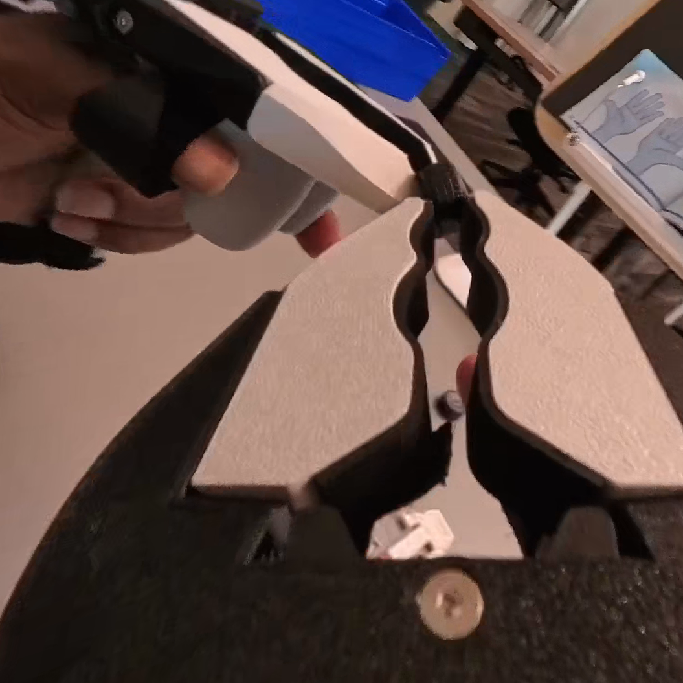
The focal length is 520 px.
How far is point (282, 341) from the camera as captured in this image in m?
0.089

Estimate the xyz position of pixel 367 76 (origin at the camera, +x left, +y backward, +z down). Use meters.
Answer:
(-0.035, -0.725, -0.398)

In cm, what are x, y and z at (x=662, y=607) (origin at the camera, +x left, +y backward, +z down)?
(-3.1, -5.0, 2.5)

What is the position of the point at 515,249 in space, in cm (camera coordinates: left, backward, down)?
(-3.5, -9.9, -1.9)

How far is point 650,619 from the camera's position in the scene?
0.050m

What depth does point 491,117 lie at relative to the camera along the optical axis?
3.710 metres

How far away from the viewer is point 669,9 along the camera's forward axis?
395 millimetres

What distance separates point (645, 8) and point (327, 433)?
55.6 cm

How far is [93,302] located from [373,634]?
30.3cm

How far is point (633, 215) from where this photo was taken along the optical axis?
0.394 m

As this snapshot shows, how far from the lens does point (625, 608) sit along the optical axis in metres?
0.051

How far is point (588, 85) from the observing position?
1.415 ft

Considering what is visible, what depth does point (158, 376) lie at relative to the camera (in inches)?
12.20

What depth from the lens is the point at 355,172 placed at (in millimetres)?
134
